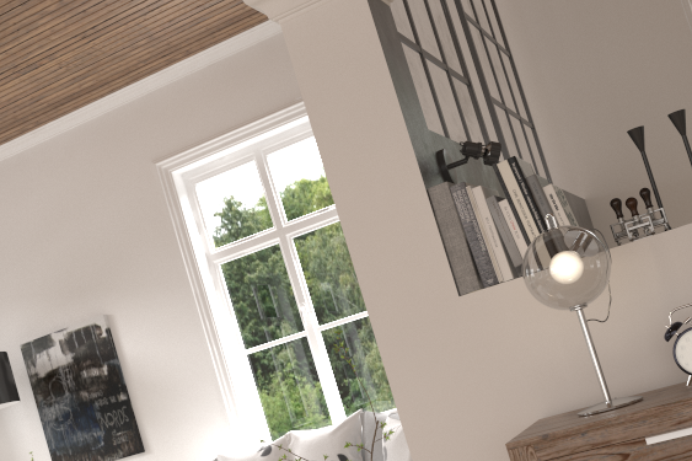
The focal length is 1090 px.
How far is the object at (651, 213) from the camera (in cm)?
251.0
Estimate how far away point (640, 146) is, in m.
2.510
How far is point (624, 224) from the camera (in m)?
2.539
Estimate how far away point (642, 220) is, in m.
2.464
